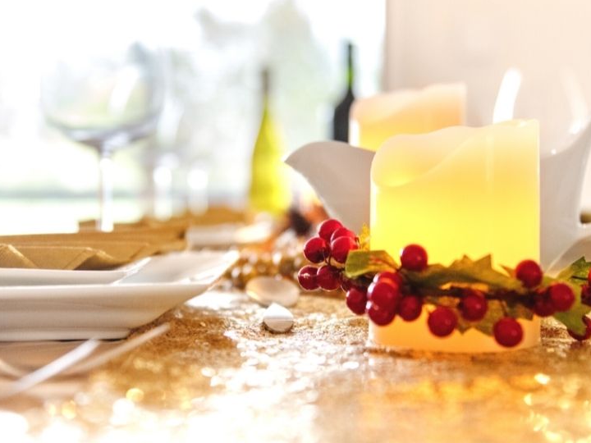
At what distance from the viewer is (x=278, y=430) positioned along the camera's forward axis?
0.28m

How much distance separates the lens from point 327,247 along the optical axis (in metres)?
0.48

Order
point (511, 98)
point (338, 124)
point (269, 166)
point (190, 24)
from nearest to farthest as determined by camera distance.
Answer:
point (511, 98)
point (338, 124)
point (269, 166)
point (190, 24)

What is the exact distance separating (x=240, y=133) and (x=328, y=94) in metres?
0.38

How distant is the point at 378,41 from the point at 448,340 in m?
2.57

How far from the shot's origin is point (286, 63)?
2979 mm

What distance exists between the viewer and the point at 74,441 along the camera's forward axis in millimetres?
267

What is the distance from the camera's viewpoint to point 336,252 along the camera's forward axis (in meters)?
0.46

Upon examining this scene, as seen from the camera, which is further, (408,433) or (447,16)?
(447,16)

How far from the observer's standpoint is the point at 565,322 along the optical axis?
42 centimetres

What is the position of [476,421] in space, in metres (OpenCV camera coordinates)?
(0.06, 0.07, 0.29)

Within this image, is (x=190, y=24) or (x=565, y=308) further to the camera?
(x=190, y=24)

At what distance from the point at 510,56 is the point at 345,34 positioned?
767 mm

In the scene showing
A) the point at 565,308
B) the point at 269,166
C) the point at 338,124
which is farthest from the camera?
the point at 269,166

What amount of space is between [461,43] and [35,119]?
1.40m

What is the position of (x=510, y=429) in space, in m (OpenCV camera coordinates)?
(0.07, 0.07, 0.28)

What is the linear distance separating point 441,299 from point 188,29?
2.54 meters

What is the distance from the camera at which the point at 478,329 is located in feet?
1.27

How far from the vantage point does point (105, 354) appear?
35 cm

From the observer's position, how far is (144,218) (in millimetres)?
831

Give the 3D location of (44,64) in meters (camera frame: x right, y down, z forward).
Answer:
(-0.23, -0.14, 0.74)

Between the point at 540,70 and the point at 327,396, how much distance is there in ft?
6.82

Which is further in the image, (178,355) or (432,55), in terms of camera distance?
(432,55)
